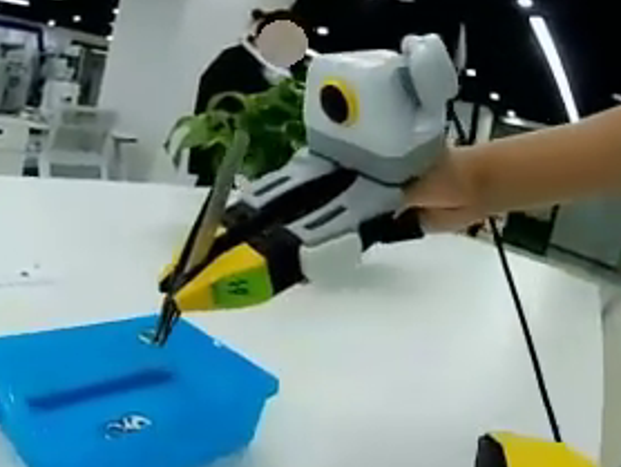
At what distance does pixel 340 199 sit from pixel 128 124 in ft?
11.85

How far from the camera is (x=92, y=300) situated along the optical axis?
46.3 cm

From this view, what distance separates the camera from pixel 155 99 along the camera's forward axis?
3.32 m

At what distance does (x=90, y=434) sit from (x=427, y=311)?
59.3 centimetres

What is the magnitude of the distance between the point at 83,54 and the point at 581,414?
6.05m

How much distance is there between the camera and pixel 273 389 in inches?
11.87

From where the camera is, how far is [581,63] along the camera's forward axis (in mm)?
4397

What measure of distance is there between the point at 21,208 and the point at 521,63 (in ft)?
17.78

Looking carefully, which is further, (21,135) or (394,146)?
(21,135)

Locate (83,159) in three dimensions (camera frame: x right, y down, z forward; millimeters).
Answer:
(-1431, -478, 2730)

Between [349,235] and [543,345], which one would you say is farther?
[543,345]

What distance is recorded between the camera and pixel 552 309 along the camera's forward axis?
1006 mm

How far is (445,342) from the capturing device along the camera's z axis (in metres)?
0.62

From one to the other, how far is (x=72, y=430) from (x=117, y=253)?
0.41 m

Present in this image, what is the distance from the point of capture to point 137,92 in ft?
11.24

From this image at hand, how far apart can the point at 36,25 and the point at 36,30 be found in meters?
0.06

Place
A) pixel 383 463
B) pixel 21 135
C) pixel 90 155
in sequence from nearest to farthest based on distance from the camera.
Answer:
pixel 383 463
pixel 21 135
pixel 90 155

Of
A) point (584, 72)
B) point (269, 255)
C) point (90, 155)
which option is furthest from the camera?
point (584, 72)

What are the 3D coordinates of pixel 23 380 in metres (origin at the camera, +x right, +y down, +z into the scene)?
(-0.187, 0.101, 0.261)

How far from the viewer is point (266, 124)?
74.6cm

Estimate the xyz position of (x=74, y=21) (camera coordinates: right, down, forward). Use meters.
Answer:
(-2.913, -2.769, 5.055)

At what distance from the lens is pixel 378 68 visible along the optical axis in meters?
0.24

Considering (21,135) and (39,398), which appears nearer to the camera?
(39,398)
